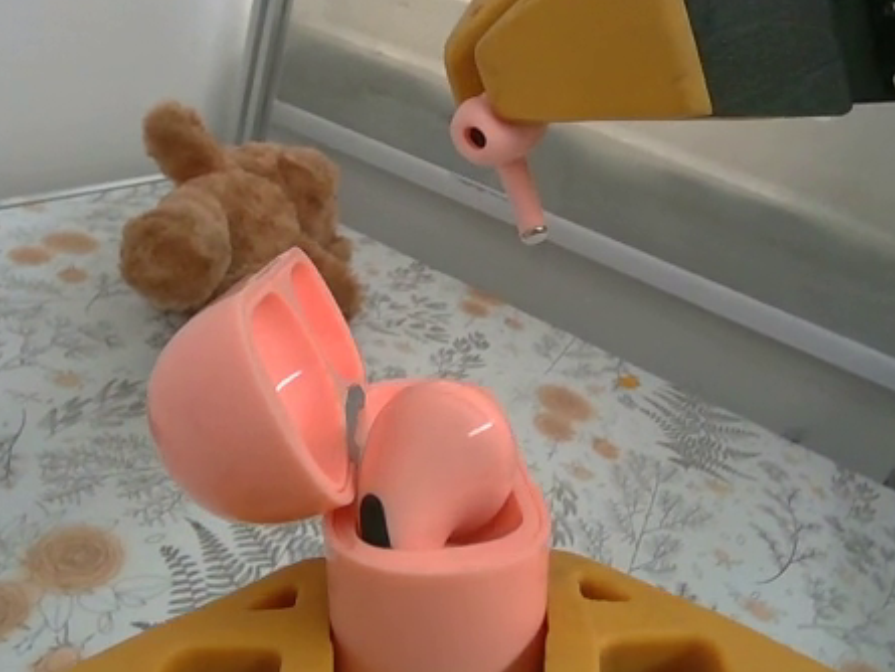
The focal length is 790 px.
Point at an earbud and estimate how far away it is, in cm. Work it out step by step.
Pixel: (441, 461)
Edge pixels: (361, 465), (517, 465)
Size in the image = 517 - 361 = 156 px
Real size ≈ 1.4 cm
Distance = focal length × real size / size in the image = 790 × 1.4 / 156 = 7.1 cm
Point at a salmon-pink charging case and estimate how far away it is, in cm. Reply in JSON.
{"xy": [437, 626], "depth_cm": 6.5}
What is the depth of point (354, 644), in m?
0.069
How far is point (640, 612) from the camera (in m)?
0.074
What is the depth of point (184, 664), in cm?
6.9
